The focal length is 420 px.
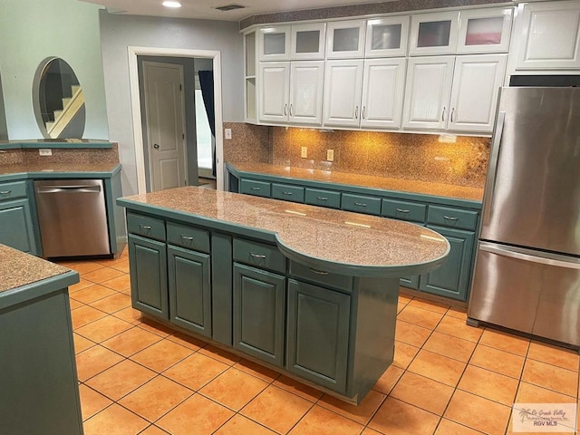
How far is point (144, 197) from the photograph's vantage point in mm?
2902

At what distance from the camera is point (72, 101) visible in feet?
18.5

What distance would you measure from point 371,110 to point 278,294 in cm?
218

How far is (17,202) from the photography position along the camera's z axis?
3738 millimetres

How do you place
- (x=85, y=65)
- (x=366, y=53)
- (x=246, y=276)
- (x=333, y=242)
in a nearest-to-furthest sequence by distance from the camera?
(x=333, y=242) → (x=246, y=276) → (x=366, y=53) → (x=85, y=65)

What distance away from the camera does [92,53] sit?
491 centimetres

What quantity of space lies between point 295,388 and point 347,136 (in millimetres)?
2674

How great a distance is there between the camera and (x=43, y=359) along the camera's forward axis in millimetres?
1485

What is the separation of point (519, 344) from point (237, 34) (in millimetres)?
3956

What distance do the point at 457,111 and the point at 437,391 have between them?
2.12 meters

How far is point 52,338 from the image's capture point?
1.50 m

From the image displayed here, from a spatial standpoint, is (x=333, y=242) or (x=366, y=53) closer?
(x=333, y=242)

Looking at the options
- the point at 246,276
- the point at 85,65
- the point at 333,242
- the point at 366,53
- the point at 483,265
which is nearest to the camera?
the point at 333,242

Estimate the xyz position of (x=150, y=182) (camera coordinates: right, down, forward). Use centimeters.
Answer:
(-195, -49, 592)

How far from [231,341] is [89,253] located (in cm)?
226

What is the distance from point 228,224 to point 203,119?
6180 millimetres

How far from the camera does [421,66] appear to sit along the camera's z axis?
11.3 feet

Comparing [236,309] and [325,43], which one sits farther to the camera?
[325,43]

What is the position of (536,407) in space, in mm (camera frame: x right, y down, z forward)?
(1322, 1017, 2266)

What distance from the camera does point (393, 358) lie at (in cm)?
260

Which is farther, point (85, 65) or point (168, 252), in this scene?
point (85, 65)

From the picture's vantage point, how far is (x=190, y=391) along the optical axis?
2324 millimetres

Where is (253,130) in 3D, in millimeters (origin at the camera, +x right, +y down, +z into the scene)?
(-418, -996, 4820)
